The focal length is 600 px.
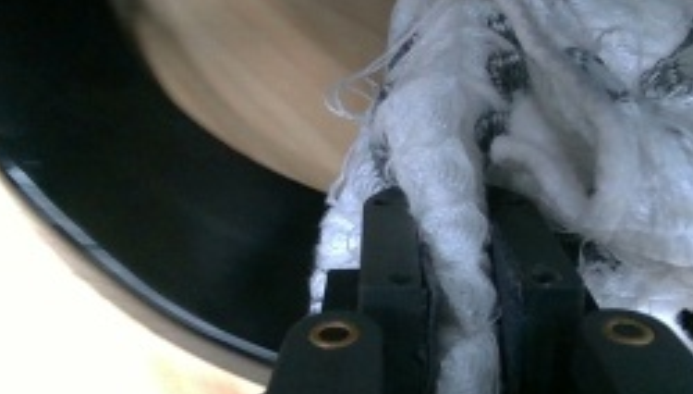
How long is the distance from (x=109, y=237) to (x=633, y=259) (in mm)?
99

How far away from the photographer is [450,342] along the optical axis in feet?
0.25

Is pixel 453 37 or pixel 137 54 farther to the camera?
pixel 137 54

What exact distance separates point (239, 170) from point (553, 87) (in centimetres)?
7.8

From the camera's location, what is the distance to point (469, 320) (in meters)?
0.08

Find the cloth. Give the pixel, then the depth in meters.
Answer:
[583,123], 0.090 meters

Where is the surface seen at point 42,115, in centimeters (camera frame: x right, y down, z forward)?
(-6.7, -1.8, 13.9)

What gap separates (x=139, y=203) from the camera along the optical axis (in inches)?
5.23

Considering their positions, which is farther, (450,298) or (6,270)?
(6,270)

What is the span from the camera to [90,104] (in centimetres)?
14.5

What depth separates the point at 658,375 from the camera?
5.8 cm

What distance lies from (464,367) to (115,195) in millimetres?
89

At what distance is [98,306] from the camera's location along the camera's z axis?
12.4 centimetres

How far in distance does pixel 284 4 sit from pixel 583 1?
10.6cm

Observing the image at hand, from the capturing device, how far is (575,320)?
0.07m

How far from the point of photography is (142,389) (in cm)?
11.6

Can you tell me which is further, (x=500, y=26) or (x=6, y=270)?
(x=6, y=270)

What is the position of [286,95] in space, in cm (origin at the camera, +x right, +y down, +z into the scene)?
(-1.5, -2.6, 15.9)
